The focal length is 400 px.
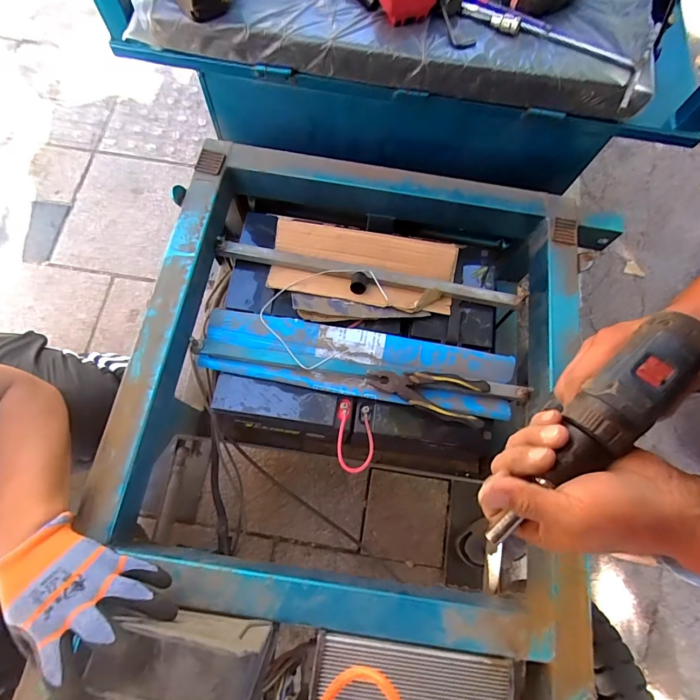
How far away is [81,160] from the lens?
128.0 cm

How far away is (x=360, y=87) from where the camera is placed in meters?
0.593

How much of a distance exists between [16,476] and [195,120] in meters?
1.268

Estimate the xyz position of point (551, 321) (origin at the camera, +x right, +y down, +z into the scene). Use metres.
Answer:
(0.313, -0.044, 0.618)

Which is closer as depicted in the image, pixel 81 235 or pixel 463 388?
pixel 463 388

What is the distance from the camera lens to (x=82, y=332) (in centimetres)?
111.1

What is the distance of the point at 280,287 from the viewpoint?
667mm

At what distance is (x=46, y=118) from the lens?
1328mm

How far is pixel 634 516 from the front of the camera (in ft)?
0.824

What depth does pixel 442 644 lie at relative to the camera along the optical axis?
1.548ft

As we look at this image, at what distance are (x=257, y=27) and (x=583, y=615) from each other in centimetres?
86.4

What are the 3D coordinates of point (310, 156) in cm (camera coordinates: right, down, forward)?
(-6.6, -32.8, 67.6)

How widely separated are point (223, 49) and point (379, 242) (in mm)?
356

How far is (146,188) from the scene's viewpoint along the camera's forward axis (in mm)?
1250

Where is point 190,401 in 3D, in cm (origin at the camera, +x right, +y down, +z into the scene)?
(-30.2, 9.7, 75.5)

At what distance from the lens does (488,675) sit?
0.460 m

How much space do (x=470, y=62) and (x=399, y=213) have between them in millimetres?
239

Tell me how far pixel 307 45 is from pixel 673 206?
4.258 feet

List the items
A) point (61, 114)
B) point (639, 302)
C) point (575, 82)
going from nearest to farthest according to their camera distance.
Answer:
point (575, 82) < point (639, 302) < point (61, 114)

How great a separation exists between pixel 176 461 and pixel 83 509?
0.247 m

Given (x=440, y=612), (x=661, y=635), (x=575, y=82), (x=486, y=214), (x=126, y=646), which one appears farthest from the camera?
(x=661, y=635)

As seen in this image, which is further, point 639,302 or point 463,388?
point 639,302

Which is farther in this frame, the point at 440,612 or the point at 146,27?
the point at 146,27
